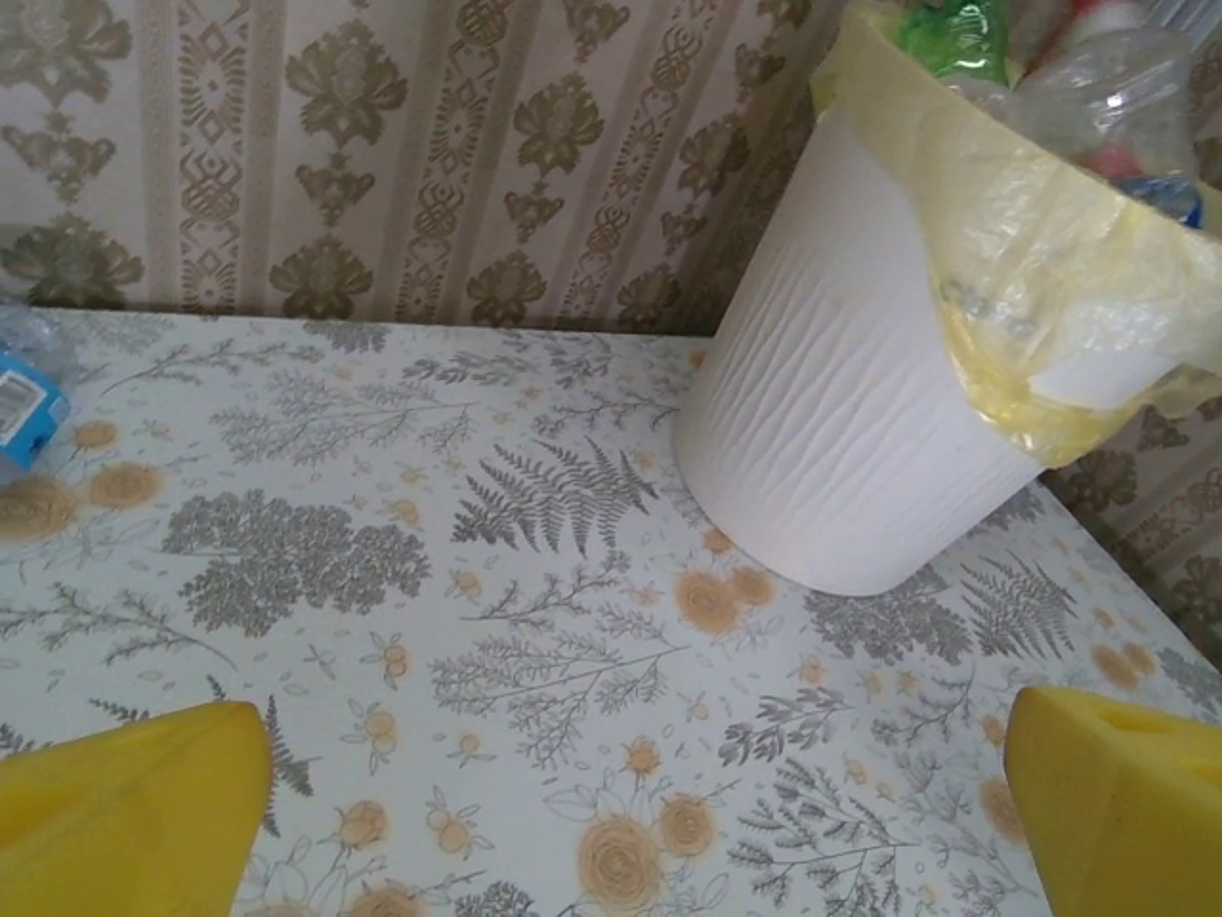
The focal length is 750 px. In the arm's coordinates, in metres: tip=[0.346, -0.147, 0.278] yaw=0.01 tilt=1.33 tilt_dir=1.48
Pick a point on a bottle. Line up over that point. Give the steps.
Bottle: pixel (23, 434)
Spot straight below the gripper: below the picture
Offset right in the picture ~ -0.215 m
Offset up in the picture ~ 0.216 m
Picture right, in the arm's axes = (cos(yaw), sin(yaw)) = (cos(0.01), sin(0.01)) = (1.000, 0.010)
Picture up, in the arm's axes = (-sin(yaw), cos(yaw)) = (-0.010, 1.000)
Move = offset right * picture right + offset up * picture up = -0.215 * (1.000, 0.010) + 0.216 * (-0.010, 1.000) = (-0.217, 0.214) m
Target = tip + move = (0.346, -0.147) + (-0.217, 0.214) = (0.129, 0.067) m
Length of the move = sqrt((-0.217)**2 + 0.214**2) = 0.305 m
Lined up before moving (within 0.02 m)? 0.305 >= 0.02, so no
